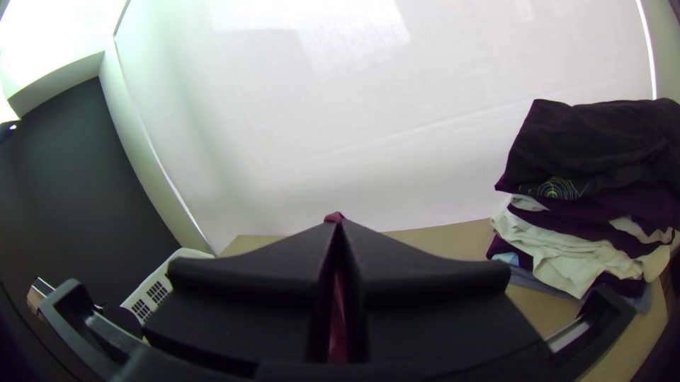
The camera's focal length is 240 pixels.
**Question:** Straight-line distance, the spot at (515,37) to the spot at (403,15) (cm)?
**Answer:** Close to 23.3 centimetres.

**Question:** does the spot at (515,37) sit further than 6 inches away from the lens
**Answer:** Yes.

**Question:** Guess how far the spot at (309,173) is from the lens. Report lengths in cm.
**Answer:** I'd estimate 66.1 centimetres.

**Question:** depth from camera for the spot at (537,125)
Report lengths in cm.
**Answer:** 25.6 centimetres.

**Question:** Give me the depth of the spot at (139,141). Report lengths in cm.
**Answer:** Estimated at 102.1 centimetres.

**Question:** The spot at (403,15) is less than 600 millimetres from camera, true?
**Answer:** Yes.

